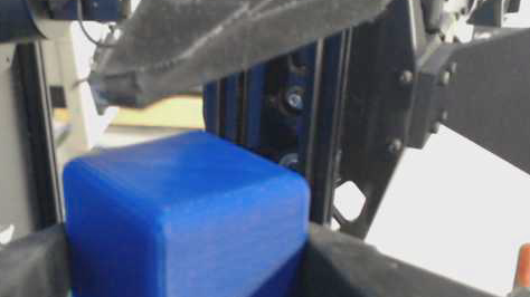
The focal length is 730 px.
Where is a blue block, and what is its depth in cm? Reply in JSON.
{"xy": [187, 226], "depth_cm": 12.3}
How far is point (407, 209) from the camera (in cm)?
251.7
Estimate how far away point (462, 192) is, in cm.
244.2
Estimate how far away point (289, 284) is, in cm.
13.9
